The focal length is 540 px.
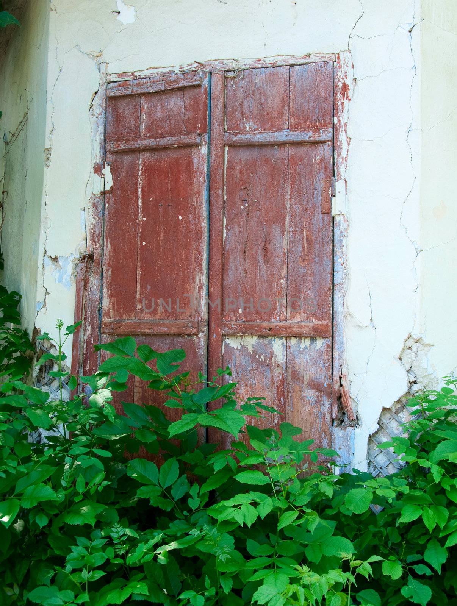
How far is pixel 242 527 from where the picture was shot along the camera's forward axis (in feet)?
7.04

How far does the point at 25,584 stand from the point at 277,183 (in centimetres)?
214

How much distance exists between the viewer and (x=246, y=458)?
2.01 meters

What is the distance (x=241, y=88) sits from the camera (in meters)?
2.94

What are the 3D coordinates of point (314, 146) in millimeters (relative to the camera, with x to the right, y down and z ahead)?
(450, -816, 2834)

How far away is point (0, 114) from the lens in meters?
3.05

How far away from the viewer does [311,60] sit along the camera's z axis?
2859 mm

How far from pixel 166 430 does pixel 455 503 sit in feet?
4.02

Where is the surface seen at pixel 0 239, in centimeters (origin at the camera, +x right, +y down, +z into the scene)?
(-178, -50, 425)

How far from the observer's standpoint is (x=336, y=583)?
1829mm

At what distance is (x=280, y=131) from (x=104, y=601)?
2270 millimetres

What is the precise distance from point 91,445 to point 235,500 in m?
0.75

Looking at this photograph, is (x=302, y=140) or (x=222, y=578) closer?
(x=222, y=578)

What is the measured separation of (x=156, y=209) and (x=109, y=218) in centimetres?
29

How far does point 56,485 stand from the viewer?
2.11 metres

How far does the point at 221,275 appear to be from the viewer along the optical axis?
9.44 feet

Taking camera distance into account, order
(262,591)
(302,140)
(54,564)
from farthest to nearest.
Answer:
(302,140)
(54,564)
(262,591)

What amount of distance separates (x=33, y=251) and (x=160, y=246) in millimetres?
897

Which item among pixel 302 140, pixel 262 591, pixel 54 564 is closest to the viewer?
pixel 262 591

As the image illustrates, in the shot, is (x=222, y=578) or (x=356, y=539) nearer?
(x=222, y=578)

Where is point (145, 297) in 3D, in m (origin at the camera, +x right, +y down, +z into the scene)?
(-0.45, -0.03, 2.97)

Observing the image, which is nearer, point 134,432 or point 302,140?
point 134,432

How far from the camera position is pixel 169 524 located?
2178 mm
